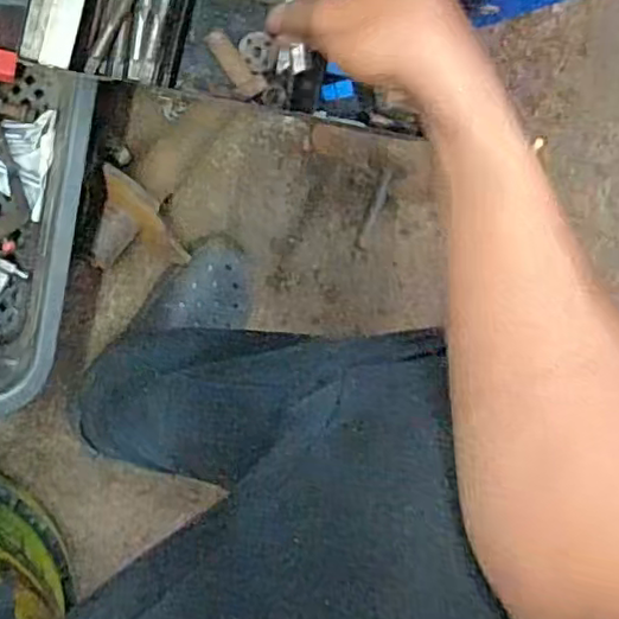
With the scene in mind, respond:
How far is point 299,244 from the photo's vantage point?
890 millimetres

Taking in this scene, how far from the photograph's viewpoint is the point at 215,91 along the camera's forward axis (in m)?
0.48

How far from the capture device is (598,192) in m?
1.04

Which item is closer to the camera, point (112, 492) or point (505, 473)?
point (505, 473)

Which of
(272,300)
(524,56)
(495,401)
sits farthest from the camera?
(524,56)

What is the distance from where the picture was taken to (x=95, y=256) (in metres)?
0.71

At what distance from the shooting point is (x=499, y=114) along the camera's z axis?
1.084ft

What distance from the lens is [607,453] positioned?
0.34 meters

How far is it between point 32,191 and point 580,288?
0.55m

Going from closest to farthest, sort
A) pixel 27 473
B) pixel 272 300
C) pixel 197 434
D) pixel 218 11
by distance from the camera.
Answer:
pixel 218 11
pixel 197 434
pixel 27 473
pixel 272 300

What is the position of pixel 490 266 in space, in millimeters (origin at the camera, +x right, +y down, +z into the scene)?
(77, -23, 346)

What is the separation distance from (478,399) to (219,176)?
53.5cm

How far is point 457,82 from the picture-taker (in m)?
0.33

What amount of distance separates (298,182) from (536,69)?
0.39 metres

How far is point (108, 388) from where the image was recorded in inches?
28.26

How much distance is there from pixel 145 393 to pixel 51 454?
0.20 m

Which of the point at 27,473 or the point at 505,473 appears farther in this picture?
the point at 27,473

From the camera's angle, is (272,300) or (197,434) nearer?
(197,434)

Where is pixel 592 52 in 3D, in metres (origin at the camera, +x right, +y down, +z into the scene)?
(0.371, -0.349, 1.000)

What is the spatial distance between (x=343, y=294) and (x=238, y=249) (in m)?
0.16

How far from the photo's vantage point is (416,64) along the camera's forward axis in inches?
13.05

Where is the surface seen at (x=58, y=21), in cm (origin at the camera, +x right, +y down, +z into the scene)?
(-15.2, -17.5, 38.8)

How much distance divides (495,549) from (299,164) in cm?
57.9
